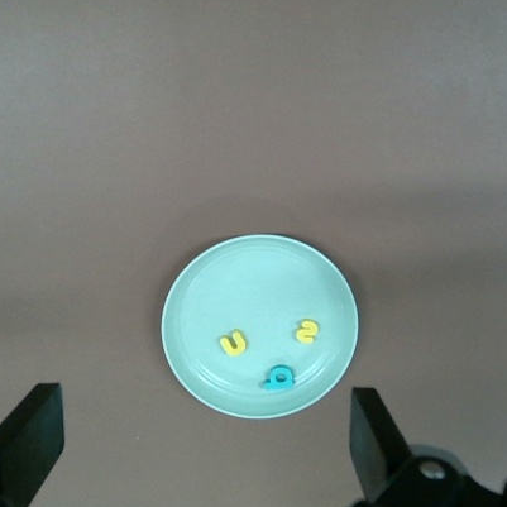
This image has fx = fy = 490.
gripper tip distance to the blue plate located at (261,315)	34.9 centimeters.
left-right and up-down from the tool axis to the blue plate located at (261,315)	3.2 centimeters right; 8.0 centimeters down.
